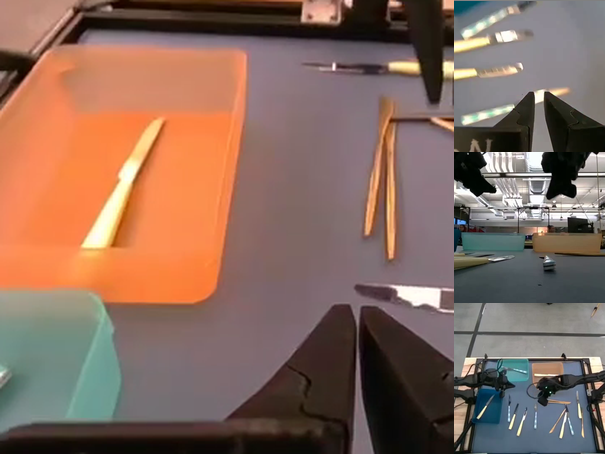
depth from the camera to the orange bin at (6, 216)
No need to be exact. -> 399 millimetres
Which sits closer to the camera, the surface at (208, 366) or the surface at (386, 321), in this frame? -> The surface at (386, 321)
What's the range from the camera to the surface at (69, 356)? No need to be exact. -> 312 millimetres
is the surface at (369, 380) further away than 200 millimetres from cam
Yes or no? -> No
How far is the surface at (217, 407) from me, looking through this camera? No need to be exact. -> 285 millimetres
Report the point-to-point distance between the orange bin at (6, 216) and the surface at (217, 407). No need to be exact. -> 230 millimetres
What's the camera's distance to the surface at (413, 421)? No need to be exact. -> 61 millimetres
